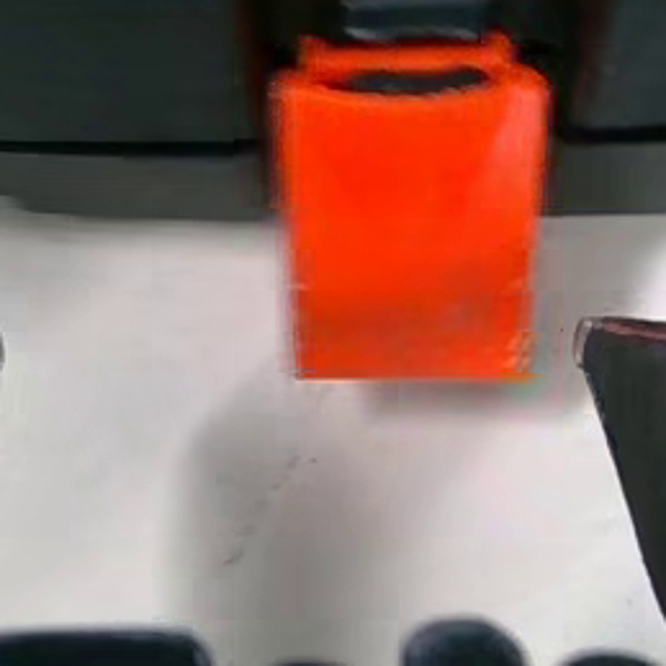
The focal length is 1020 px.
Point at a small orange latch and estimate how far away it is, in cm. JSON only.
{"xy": [407, 150], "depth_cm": 10.4}
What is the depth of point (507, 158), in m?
0.104
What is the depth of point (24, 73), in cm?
11.7
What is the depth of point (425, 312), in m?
0.114
